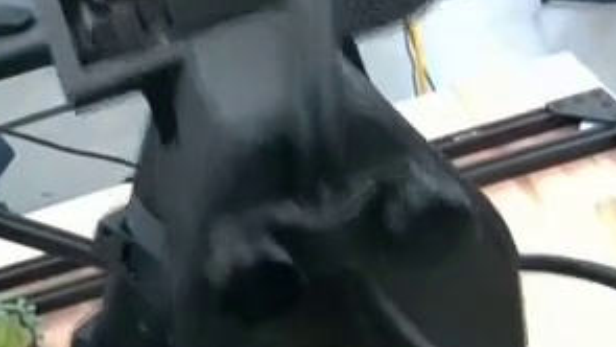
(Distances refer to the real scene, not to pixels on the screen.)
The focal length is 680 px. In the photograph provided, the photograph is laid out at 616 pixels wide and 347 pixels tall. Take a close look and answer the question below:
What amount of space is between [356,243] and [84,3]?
0.08 meters

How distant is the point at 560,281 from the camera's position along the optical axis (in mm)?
600

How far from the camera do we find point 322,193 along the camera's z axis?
4.21 inches

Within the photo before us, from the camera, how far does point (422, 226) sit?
0.354 feet

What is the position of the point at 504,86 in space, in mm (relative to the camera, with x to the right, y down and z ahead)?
(226, -98, 833)

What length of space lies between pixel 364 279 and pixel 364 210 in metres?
0.01

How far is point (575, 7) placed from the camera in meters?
2.71

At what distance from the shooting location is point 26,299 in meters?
0.68

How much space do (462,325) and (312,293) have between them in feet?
0.10

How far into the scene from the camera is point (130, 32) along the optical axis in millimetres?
144

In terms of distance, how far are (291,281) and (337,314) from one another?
0.034 ft

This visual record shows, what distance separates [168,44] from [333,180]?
0.06m

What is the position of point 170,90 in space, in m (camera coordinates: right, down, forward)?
(-0.030, -0.018, 0.148)

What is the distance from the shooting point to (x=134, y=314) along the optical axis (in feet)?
0.65

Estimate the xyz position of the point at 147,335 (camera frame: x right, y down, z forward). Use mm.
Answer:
(-48, 49, 196)

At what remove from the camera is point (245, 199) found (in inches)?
4.40

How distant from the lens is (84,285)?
68.4 centimetres
